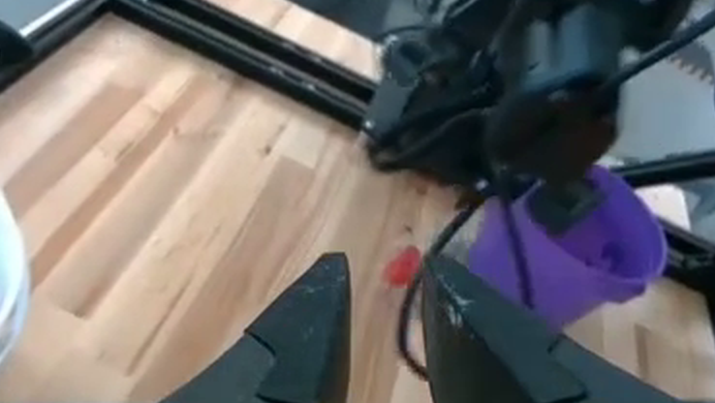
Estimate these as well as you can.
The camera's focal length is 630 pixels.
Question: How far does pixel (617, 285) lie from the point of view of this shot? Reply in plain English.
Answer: Looks like 49 cm.

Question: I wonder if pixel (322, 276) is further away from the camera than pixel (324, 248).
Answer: No

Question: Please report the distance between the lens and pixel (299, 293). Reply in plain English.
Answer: 9 cm, roughly.

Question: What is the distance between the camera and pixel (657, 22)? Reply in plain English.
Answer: Pixel (657, 22) sits about 32 cm away.

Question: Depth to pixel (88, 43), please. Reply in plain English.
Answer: Estimated at 62 cm.

